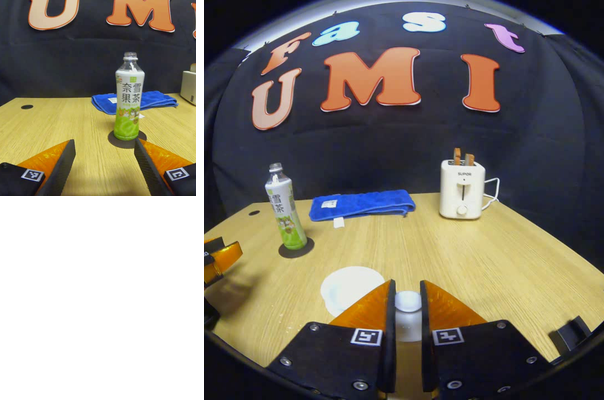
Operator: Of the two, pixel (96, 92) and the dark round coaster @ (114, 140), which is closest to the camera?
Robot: It looks like the dark round coaster @ (114, 140) is nearer.
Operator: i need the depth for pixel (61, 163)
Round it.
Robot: It's roughly 4 inches from the lens.
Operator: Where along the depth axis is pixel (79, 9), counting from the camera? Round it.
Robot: Looks like 18 inches.
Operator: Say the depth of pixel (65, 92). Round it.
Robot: Close to 24 inches.
